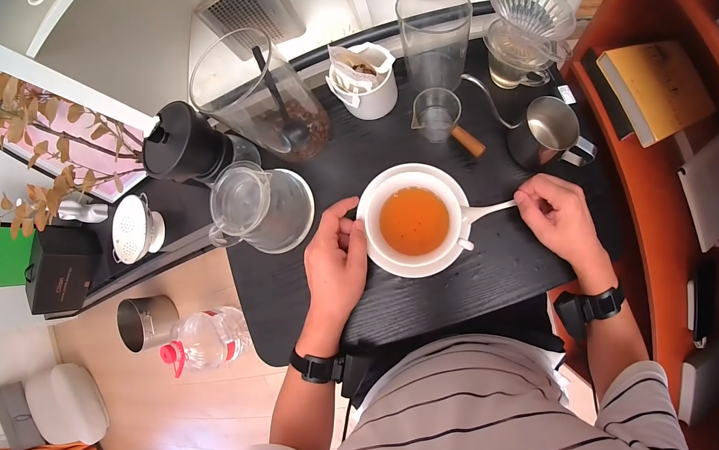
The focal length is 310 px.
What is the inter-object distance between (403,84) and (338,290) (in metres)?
0.306

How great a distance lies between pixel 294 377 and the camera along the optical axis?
359 millimetres

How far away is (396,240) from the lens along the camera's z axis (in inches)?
14.81

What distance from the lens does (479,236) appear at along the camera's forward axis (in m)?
0.384

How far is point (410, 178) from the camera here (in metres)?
0.339

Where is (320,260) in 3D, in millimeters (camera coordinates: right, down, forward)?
(-44, 40, 351)

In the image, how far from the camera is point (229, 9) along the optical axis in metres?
0.339

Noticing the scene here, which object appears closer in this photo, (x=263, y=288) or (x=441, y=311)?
(x=441, y=311)

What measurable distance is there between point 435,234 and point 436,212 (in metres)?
0.027

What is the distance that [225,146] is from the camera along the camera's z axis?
37.6cm

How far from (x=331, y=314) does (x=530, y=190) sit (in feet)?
0.929

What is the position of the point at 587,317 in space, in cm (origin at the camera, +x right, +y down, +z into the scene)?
(29.6, 12.0, 31.2)

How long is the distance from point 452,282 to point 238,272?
12.45 inches

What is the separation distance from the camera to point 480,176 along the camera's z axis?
396mm

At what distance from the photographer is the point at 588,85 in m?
0.427

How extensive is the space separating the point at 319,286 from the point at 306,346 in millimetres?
80

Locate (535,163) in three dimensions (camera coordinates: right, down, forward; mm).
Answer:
(232, -85, 362)

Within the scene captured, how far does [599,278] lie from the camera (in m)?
0.292

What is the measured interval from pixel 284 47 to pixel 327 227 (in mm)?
327
